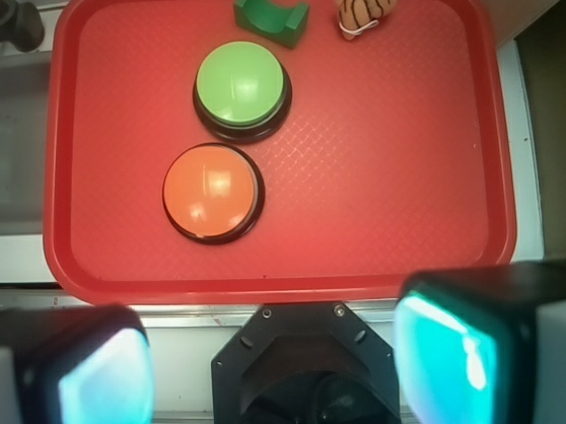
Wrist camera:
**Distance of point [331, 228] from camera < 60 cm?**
Yep.

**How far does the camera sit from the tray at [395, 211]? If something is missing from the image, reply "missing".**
About 29.6 cm.

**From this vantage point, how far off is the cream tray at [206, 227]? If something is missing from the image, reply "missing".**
missing

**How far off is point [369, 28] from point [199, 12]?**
About 16.1 cm.

